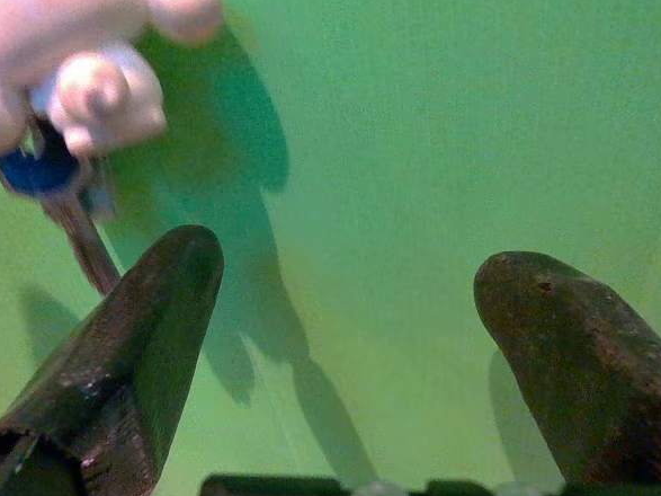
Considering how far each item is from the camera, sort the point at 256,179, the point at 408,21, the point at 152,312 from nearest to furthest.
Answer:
the point at 152,312 → the point at 408,21 → the point at 256,179

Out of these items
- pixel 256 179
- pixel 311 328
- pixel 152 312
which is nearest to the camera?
pixel 152 312

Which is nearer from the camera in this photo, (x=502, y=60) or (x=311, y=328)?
(x=502, y=60)

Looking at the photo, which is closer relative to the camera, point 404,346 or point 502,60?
point 502,60

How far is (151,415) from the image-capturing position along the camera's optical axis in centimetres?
6.5

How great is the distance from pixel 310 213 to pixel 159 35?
56 mm

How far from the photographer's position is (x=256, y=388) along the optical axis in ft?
0.559

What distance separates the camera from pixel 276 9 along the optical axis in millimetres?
95

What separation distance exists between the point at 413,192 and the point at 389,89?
0.028 m

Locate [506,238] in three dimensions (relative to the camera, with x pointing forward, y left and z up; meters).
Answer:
(0.124, -0.047, 0.003)

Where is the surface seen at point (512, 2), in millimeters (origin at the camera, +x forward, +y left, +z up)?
(92, -37, 50)

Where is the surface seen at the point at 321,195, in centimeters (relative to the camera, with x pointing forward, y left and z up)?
(12.1, 0.2, 1.4)

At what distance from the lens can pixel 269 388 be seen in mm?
170

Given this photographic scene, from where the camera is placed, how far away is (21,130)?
3.37 inches

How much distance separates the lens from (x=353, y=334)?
0.151 m

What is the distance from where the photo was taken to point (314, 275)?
13.8 cm

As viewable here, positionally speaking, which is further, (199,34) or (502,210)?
(502,210)

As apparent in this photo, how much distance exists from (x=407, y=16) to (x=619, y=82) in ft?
0.161

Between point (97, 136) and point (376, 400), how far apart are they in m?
0.130

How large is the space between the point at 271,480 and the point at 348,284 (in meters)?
0.088

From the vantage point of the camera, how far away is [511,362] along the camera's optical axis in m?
0.092

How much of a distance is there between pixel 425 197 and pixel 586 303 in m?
0.054

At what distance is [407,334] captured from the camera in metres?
0.149
